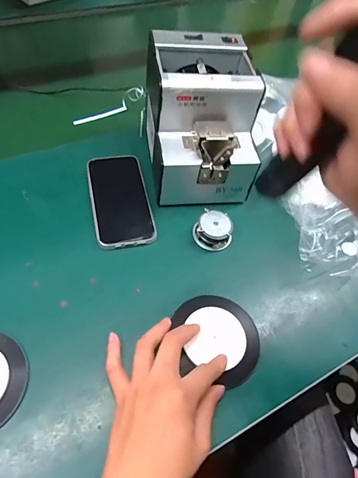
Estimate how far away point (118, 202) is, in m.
0.460
